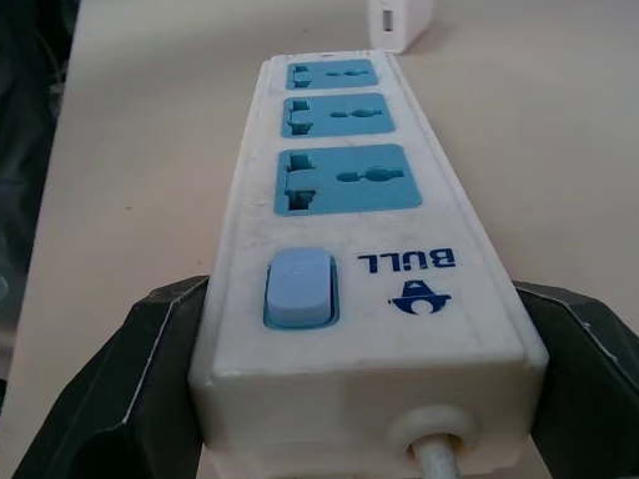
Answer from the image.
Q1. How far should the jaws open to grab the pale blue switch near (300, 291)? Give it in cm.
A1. Close to 1.1 cm.

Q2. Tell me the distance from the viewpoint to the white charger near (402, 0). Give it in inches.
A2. 9.7 in or so.

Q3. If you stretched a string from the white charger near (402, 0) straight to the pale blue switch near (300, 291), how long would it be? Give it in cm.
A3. Around 21.6 cm.

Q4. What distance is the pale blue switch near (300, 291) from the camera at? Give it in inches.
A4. That's 3.1 in.

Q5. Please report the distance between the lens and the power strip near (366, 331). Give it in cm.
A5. Roughly 7.6 cm.

